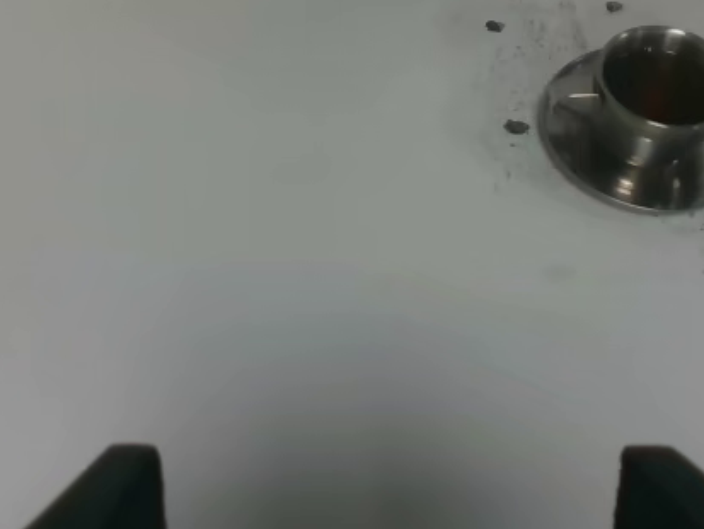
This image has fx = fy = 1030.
Which one is closer up, the point at <665, 422> or the point at <96, 123>? -> The point at <665, 422>.
From where the camera is, is the point at <401, 99> the more distant one compared to the point at <51, 342>? Reply YES or NO. -> YES.
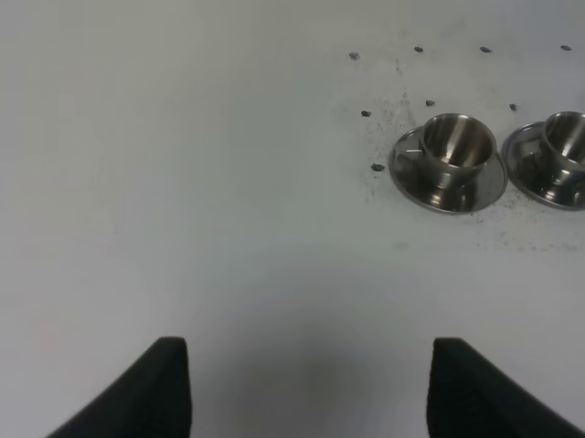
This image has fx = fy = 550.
Which one is closer up, the point at <373, 22> or the point at <240, 243>? -> The point at <240, 243>.
From where the camera is, is the point at <341, 278> the more distant one compared to the point at <172, 19>? Reply YES or NO. -> NO.
